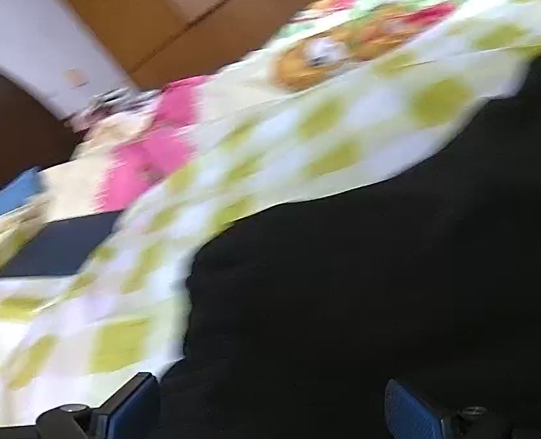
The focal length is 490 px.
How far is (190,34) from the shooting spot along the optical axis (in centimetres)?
226.5

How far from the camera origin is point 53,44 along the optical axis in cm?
193.8

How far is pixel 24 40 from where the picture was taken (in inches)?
68.54

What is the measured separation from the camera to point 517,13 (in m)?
0.466

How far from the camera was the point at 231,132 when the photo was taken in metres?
0.663

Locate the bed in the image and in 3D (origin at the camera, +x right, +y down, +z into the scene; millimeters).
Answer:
(331, 125), at (62, -95, 483)

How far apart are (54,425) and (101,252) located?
53.5cm

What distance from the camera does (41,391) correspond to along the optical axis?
1.193 feet

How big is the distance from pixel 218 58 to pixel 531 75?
2232mm

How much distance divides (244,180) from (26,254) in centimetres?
38.8

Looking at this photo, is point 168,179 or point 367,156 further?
point 168,179

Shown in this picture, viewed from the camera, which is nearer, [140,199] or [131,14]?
[140,199]

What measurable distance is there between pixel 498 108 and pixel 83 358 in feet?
1.192

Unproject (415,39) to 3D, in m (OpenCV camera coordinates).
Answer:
(0.194, -0.247, 0.605)

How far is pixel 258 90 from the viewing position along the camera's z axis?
0.875 metres

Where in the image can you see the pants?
(494, 236)

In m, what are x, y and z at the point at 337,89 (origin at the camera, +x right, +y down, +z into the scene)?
(0.074, -0.146, 0.528)

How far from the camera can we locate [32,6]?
191.9 cm

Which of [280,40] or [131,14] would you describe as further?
[131,14]
